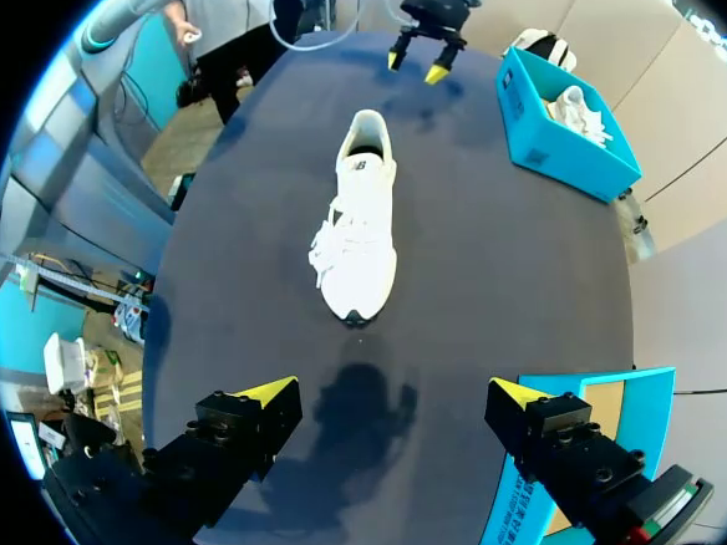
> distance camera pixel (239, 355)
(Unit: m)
Depth: 0.345 m.
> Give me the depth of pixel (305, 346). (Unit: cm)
It's 34.8 cm away.
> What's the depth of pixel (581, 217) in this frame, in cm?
I'd estimate 40.5 cm.
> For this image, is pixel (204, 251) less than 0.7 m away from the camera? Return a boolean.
True
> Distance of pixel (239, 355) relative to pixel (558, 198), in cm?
Best guess: 65.0 cm.
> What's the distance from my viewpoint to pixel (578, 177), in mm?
It's 395 mm away.
